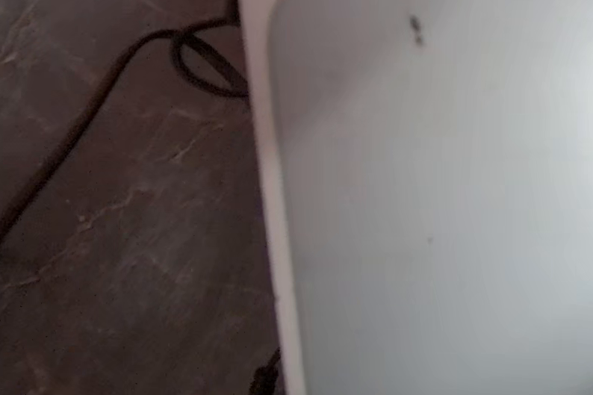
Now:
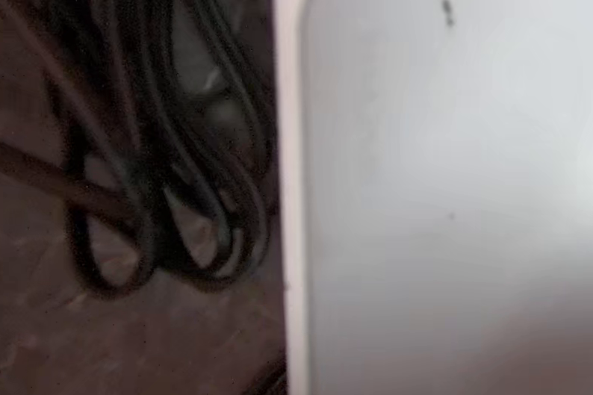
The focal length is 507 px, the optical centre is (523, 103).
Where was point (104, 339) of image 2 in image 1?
[194, 183]
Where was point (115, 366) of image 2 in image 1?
[198, 204]
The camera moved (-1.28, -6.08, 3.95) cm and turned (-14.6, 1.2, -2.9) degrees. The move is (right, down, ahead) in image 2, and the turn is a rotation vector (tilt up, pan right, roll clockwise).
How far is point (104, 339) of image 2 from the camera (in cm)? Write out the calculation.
Same point in image 1: (194, 183)
Lens distortion: small, but non-square pixels can throw off triangulation
Depth by eye ≈ 9.5 cm
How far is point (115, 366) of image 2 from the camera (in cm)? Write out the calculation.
Same point in image 1: (198, 204)
Lens distortion: small, but non-square pixels can throw off triangulation
Depth by eye ≈ 9.6 cm
